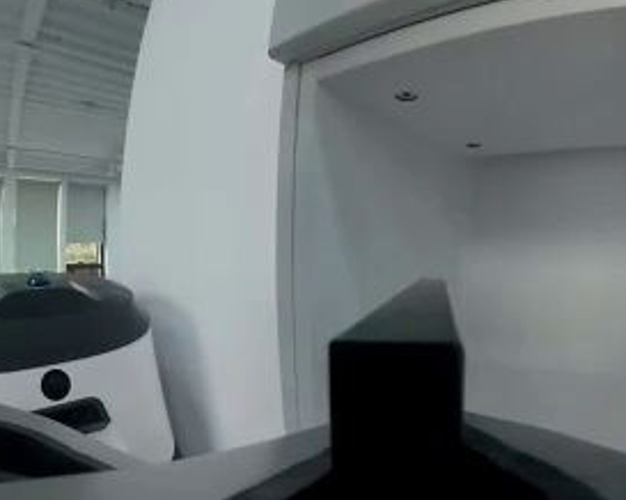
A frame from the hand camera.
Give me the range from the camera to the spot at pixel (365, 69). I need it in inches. 7.0 inches
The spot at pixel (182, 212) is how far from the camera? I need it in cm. 93.2 centimeters
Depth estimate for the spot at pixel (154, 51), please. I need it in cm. 123.4 centimeters
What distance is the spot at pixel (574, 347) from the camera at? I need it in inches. 10.6 inches
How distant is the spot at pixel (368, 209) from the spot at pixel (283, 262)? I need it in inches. 2.7 inches
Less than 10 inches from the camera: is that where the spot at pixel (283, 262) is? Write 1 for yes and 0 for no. 1
